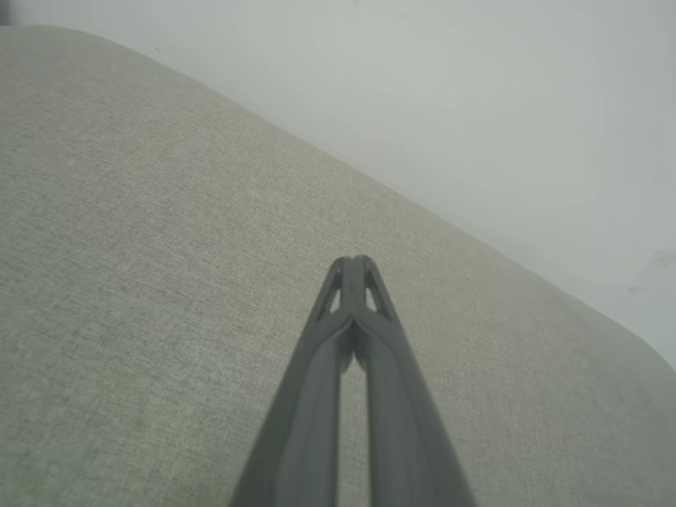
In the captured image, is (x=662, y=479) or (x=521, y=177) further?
(x=521, y=177)

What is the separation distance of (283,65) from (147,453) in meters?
0.609

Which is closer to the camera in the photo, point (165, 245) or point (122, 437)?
point (122, 437)

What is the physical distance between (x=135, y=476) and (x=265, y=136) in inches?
13.52

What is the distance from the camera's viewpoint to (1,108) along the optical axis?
253mm

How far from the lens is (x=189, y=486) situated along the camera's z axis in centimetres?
15.9

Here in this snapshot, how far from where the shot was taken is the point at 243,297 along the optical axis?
0.757 ft

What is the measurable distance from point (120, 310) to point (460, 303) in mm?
281

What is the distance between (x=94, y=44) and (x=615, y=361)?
0.747 meters

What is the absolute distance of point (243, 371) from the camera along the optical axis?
200 mm

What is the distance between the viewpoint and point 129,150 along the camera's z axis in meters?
0.278

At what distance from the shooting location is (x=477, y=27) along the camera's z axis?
51.6cm

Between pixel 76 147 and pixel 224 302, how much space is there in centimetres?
16.2

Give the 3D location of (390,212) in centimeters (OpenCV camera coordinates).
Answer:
(6.4, -5.0, 41.1)

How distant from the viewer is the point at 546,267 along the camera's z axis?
755 mm

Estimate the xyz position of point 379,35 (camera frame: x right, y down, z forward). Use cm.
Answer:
(6.9, -35.8, 54.7)

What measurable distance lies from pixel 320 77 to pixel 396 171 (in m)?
0.222

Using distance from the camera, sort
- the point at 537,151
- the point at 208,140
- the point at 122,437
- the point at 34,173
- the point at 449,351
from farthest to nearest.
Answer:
the point at 537,151 > the point at 208,140 > the point at 449,351 > the point at 34,173 > the point at 122,437

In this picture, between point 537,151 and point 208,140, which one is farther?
point 537,151

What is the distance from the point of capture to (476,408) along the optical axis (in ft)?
0.838

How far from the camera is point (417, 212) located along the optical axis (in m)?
0.455

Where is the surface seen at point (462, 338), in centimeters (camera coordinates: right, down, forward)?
(11.1, 7.6, 30.1)

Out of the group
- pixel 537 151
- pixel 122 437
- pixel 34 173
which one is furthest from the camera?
pixel 537 151
